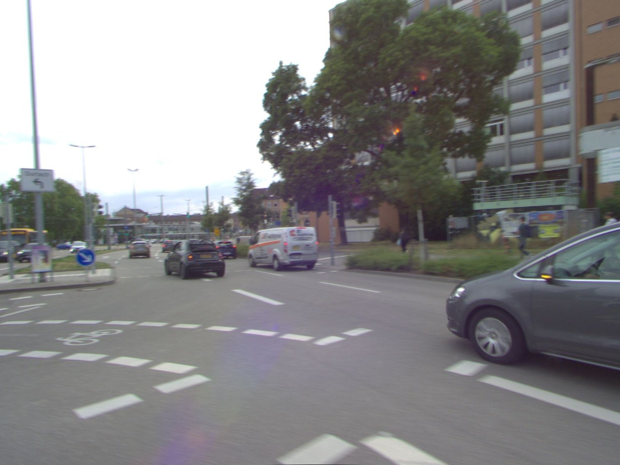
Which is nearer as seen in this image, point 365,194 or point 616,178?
point 616,178

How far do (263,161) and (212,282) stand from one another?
23987mm

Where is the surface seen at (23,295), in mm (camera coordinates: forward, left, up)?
(10897, 8182, -1723)

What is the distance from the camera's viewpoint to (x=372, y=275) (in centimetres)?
1476

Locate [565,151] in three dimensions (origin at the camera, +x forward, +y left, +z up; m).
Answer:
(42.77, -28.86, 8.76)

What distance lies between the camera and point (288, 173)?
95.7 ft

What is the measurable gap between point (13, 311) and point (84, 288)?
379cm

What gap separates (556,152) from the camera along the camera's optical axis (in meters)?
43.4

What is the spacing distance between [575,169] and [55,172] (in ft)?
157

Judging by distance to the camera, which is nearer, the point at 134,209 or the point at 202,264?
the point at 202,264

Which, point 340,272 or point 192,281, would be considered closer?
point 192,281

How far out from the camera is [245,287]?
11.9m

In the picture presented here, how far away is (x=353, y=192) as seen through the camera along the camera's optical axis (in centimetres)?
2791

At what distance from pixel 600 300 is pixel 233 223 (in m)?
39.2

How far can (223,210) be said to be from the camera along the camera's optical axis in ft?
136

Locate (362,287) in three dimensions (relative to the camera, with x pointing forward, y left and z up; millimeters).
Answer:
(11489, -1572, -1596)

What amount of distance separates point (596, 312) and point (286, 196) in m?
31.9

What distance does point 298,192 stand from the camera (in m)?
33.3

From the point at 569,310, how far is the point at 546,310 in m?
0.23

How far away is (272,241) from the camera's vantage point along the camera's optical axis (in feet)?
59.6

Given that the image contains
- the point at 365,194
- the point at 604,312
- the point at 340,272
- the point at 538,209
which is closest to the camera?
the point at 604,312

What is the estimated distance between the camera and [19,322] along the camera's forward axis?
23.5 ft

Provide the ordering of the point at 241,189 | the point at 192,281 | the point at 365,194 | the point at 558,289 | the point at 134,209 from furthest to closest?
1. the point at 134,209
2. the point at 241,189
3. the point at 365,194
4. the point at 192,281
5. the point at 558,289
